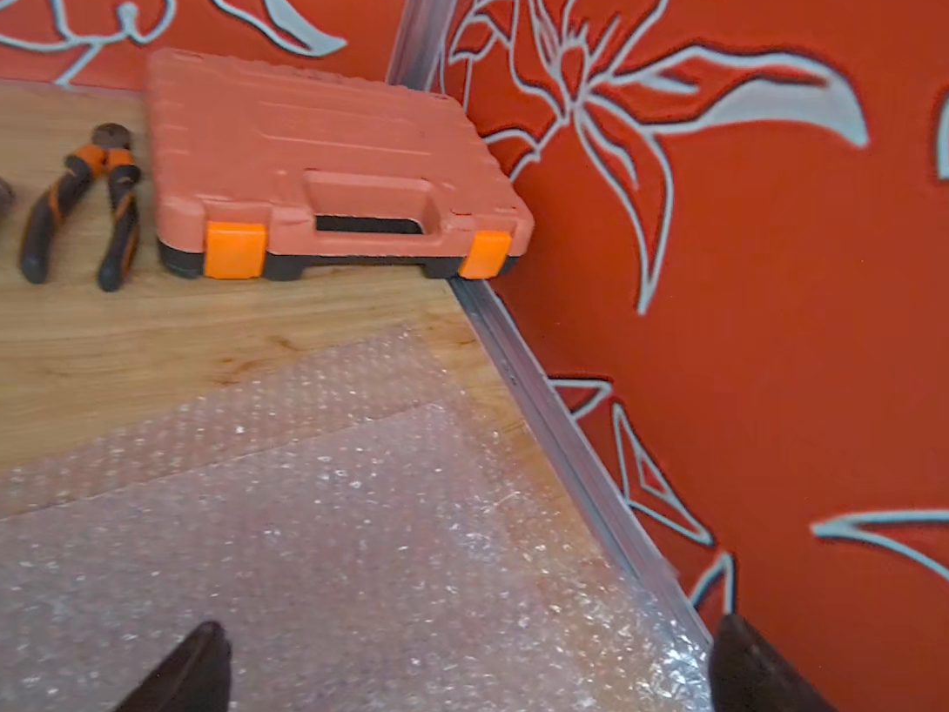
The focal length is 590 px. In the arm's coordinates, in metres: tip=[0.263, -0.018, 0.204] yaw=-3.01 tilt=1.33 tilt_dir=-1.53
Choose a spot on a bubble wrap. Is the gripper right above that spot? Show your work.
Bubble wrap: at (470, 701)
Spot straight below the gripper: below the image
Gap right in the image ~ 0.061 m
Gap up in the image ~ 0.052 m
Image right, in the arm's axes = (cos(yaw), sin(yaw)) = (cos(-3.01), sin(-3.01)) = (-0.991, -0.131)
Image up, in the arm's axes = (-sin(yaw), cos(yaw)) = (0.131, -0.991)
Move = gap right * image right + gap up * image up = 0.061 * (-0.991, -0.131) + 0.052 * (0.131, -0.991) = (-0.054, -0.060) m
New position = tip + move = (0.263, -0.018) + (-0.054, -0.060) = (0.209, -0.078) m
Length of the move = sqrt((-0.054)**2 + (-0.060)**2) = 0.081 m
Lined up (within 0.02 m)? 0.081 >= 0.02, so no
